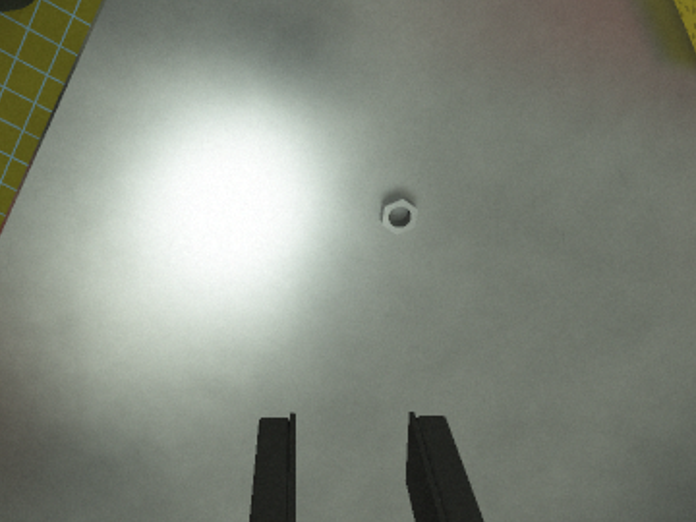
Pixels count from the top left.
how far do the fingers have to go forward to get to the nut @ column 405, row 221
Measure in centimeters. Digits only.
18.1
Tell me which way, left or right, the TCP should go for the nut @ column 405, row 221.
right
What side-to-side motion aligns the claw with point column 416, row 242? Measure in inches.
1.9 to the right
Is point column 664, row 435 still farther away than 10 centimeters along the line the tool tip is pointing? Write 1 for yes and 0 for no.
1
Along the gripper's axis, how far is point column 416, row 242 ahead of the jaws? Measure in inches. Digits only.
7.3
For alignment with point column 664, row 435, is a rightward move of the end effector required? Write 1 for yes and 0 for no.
1
